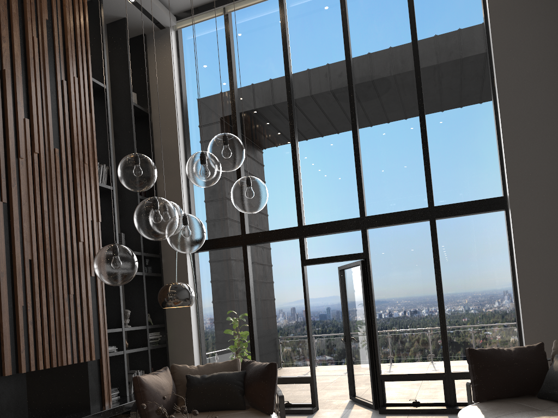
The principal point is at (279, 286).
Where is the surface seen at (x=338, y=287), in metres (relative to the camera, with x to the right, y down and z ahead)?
(3.03, 0.06, 24.25)

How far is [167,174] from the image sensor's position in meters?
7.09

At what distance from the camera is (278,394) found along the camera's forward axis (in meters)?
4.71

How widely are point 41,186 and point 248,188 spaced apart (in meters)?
3.06

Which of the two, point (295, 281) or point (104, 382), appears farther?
point (295, 281)

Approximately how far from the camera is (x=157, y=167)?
7153 millimetres

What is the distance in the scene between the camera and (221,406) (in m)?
4.87

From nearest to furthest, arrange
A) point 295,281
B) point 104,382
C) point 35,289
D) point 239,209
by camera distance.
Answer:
point 239,209
point 35,289
point 104,382
point 295,281

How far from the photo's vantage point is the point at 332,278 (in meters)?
24.3

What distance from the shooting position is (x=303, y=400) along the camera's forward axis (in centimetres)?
654

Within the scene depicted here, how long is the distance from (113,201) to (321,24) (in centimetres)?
373

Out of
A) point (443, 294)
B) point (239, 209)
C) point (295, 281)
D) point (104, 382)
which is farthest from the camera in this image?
point (295, 281)

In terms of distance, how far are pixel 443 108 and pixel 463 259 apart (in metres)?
1.92

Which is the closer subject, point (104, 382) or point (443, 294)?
point (104, 382)

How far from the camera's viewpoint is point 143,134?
23.6 ft

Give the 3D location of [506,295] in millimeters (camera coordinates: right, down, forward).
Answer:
(2719, 104, 5700)

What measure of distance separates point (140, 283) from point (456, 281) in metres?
4.20

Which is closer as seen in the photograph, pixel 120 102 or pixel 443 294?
pixel 443 294

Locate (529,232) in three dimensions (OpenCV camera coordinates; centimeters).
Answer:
(283, -61, 538)

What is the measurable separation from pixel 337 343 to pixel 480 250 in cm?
569

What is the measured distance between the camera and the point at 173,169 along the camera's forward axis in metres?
7.05

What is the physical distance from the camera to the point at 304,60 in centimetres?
665

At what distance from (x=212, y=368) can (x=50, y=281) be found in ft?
6.27
